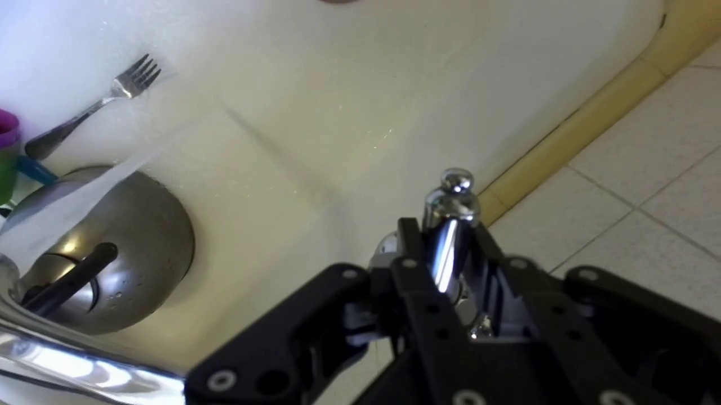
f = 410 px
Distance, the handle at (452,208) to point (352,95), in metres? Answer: approximately 0.396 m
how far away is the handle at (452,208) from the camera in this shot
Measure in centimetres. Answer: approximately 16.0 cm
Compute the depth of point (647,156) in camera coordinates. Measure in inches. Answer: approximately 12.2 in
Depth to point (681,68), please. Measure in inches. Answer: approximately 13.8 in
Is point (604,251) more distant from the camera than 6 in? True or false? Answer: true
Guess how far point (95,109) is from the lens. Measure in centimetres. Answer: approximately 52.3 cm
